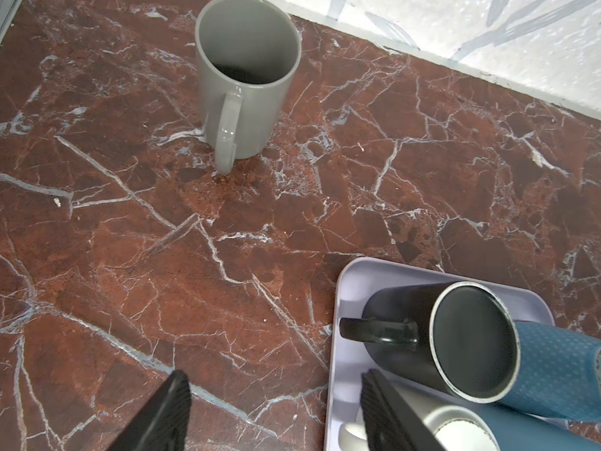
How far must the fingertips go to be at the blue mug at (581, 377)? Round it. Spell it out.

Twenty-eight centimetres.

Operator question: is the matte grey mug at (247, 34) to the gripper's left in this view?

Yes.

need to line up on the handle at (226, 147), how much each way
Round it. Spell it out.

Left three centimetres, up three centimetres.

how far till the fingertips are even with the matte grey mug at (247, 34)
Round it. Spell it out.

Twenty-three centimetres.

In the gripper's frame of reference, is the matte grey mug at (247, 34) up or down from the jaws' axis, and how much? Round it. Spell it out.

Up eleven centimetres.

